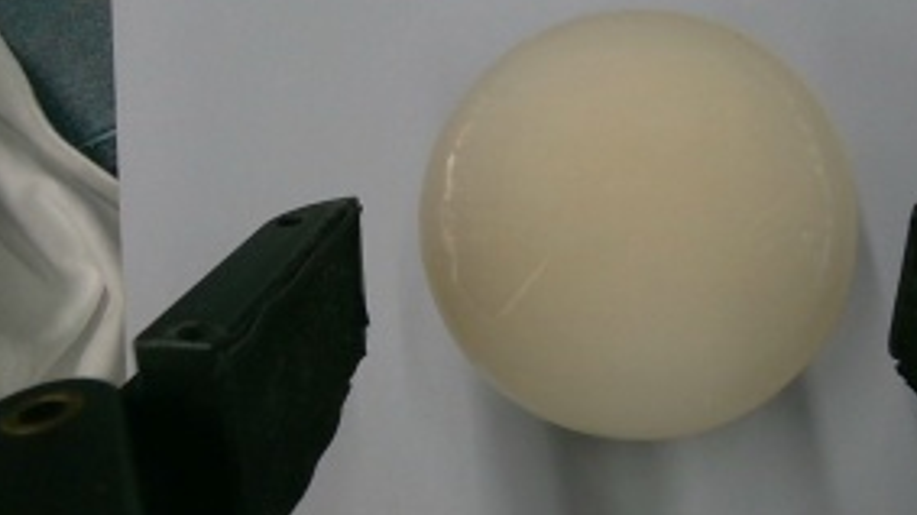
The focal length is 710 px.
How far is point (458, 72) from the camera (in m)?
0.144
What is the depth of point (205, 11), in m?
0.151
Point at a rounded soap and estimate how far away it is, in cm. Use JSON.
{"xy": [639, 212], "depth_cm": 9.6}
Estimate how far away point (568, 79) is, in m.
0.103
